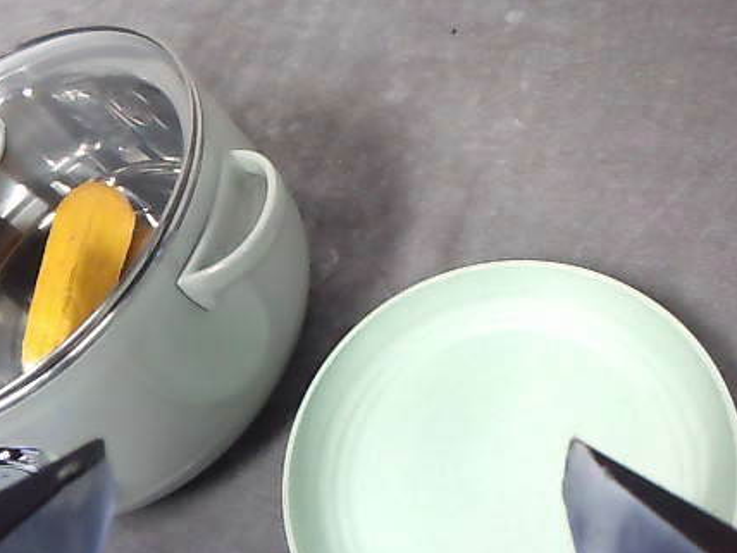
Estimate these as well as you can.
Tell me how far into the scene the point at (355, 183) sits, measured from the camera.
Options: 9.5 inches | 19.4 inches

19.4 inches

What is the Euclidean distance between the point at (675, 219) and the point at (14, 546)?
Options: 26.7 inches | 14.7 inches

14.7 inches

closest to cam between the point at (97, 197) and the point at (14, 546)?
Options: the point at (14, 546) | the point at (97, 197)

the point at (14, 546)

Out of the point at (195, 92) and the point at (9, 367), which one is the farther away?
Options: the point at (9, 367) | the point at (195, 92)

the point at (9, 367)

